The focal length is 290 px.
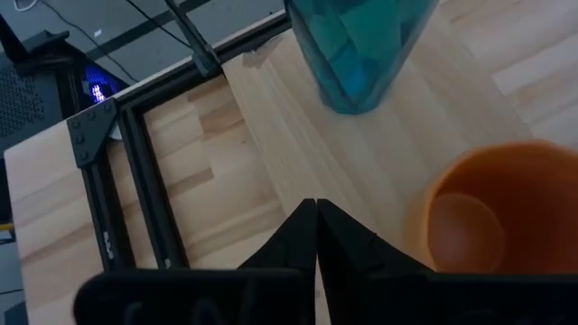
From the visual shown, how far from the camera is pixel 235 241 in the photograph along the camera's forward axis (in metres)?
0.286

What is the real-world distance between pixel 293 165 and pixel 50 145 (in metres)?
0.309

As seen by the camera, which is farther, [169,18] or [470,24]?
[169,18]

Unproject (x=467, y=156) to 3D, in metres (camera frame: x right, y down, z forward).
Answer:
(0.079, -0.004, 0.130)

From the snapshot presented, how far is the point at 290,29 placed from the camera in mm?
275

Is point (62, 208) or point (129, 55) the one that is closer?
point (62, 208)

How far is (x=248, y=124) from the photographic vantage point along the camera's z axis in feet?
0.865

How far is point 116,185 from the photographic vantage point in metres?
0.320

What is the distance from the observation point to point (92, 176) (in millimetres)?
311

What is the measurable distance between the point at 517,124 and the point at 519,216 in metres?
0.082

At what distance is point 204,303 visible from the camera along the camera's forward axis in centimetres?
3.5

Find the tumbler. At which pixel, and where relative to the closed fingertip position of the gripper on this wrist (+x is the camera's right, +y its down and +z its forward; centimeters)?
(361, 45), offset (2.4, -7.6, 3.0)

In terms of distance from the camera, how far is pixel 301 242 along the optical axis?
0.231 ft

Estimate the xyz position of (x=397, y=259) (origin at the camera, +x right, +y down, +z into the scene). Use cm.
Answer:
(2.3, 2.0, 6.3)

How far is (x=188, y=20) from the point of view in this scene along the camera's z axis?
1.018 feet

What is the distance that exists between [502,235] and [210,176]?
0.256 metres

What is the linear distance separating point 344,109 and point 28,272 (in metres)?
0.378

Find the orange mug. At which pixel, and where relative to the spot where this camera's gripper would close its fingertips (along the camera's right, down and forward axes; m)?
[488, 217], offset (0.133, 0.019, 0.100)

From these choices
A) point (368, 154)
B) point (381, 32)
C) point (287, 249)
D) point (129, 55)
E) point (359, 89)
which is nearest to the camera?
point (287, 249)
